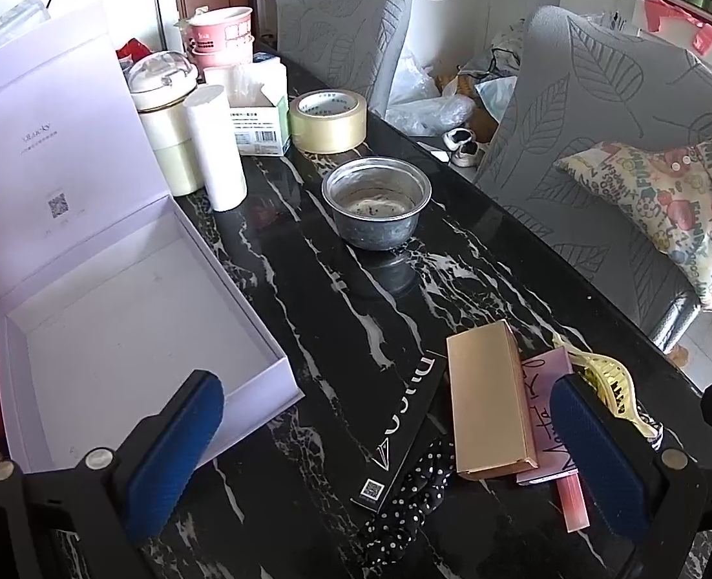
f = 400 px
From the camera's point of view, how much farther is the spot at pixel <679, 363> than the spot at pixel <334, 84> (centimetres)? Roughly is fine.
32

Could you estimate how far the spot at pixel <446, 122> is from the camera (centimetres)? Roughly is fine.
171

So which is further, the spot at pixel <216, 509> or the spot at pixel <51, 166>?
spot at pixel <51, 166>

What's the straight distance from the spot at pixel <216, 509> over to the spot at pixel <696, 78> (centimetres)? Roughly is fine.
68

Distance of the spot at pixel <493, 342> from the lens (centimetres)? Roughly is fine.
25

